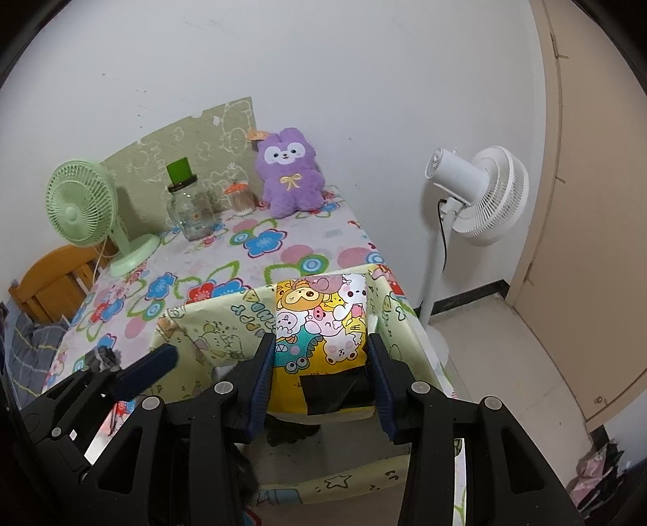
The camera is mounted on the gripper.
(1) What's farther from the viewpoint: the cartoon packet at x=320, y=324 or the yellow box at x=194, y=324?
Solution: The yellow box.
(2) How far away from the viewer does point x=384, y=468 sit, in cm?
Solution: Around 8.7 cm.
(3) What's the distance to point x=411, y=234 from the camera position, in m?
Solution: Around 0.786 m.
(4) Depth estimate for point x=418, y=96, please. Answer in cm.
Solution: Around 51.0 cm.
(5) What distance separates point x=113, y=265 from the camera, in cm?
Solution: Around 48.5 cm.
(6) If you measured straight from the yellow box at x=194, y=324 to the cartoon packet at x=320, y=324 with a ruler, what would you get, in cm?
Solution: Around 13.9 cm.
